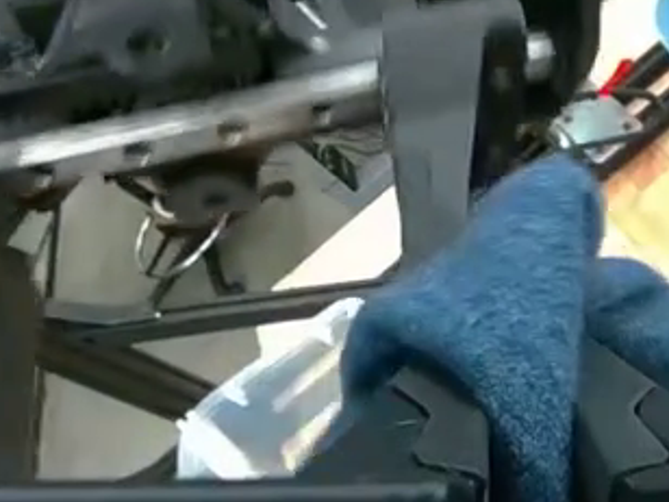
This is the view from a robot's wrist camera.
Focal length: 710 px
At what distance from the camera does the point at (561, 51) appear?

It's roughly 0.152 metres from the lens.

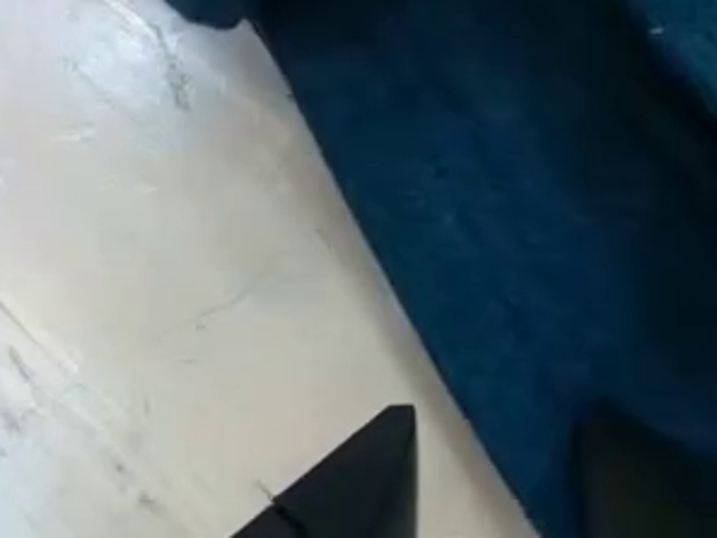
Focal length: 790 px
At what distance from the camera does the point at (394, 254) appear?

It's roughly 0.099 metres from the lens.

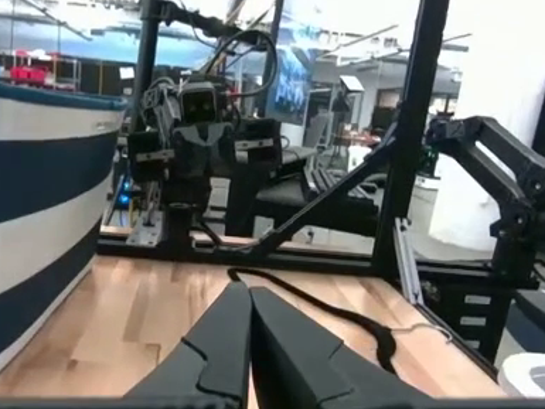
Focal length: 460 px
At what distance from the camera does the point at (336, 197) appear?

It's roughly 0.915 metres from the lens.

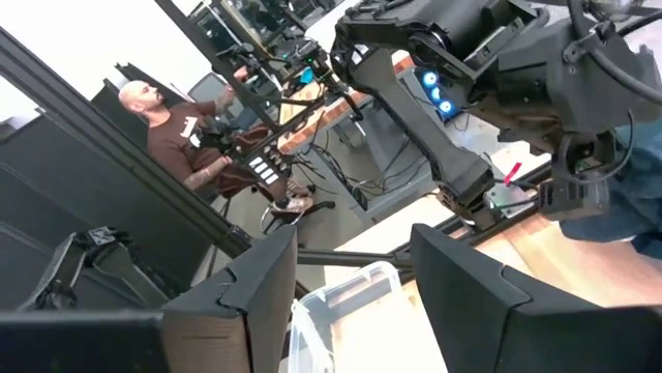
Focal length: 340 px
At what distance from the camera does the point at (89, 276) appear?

It's roughly 2.141 metres from the lens.

